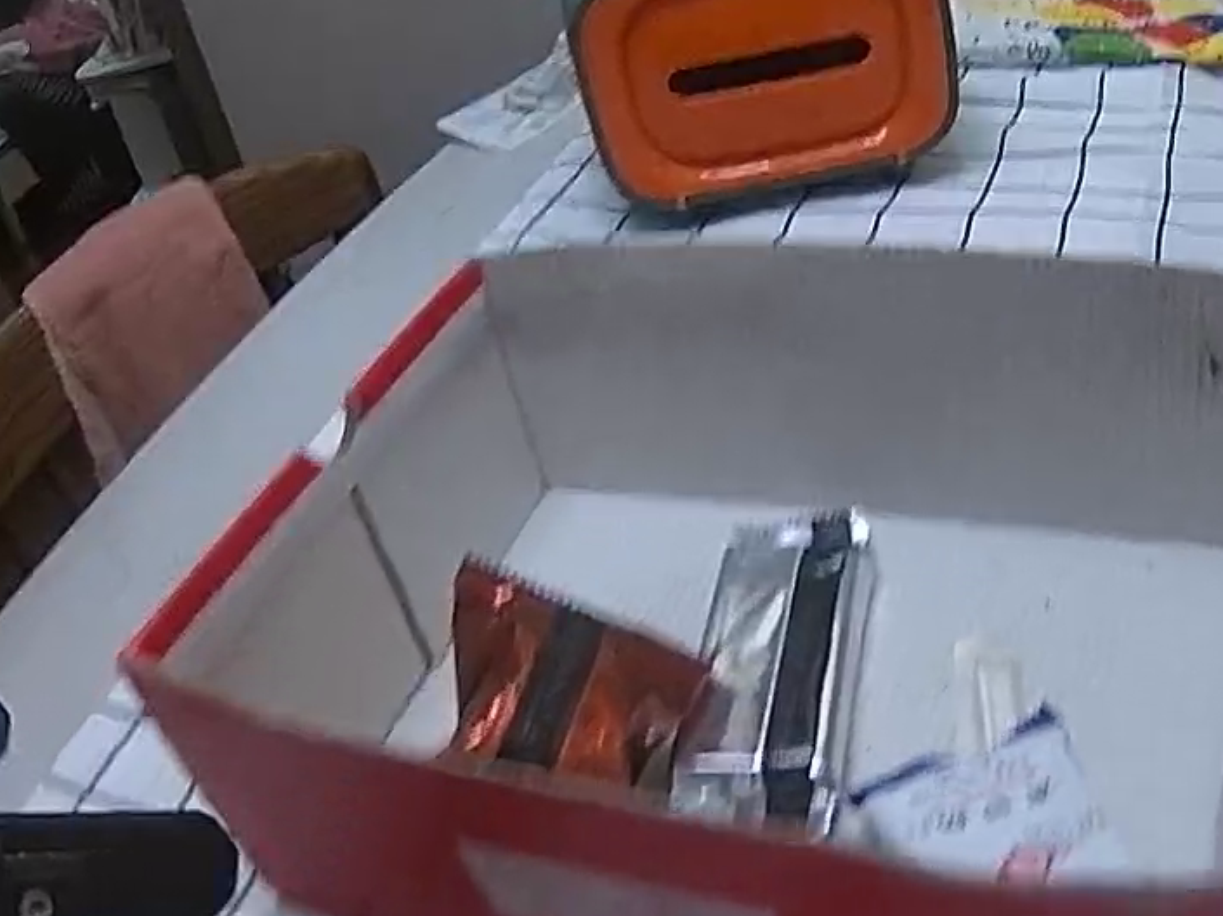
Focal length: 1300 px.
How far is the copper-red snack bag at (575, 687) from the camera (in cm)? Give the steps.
Real size ≈ 7.4 cm
Edge pixels: (450, 655), (697, 719)
Size in the image = √((697 - 450)² + (719 - 655)²) = 255 px
Depth = focal length · real size / size in the image = 1300 · 7.4 / 255 = 37.7 cm
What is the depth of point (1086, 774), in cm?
36.6
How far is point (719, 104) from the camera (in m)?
0.616
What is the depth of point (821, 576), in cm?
41.8
